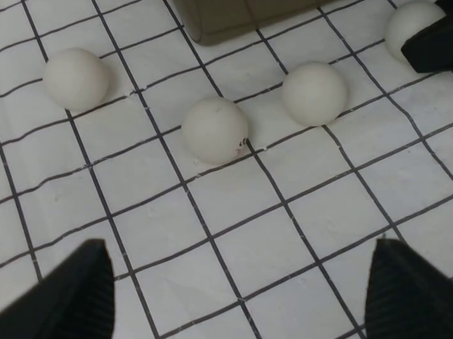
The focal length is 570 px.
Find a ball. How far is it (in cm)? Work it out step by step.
Position in the image: (314, 87)
Edge pixels: (296, 67), (332, 121)
Size in the image = √((332 - 296)² + (121 - 67)²) = 65 px
Real size ≈ 3.9 cm
Distance from the camera = focal length × real size / size in the image = 570 × 3.9 / 65 = 34.2 cm
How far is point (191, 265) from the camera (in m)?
0.32
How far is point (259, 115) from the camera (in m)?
0.37
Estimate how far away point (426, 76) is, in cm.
38.1
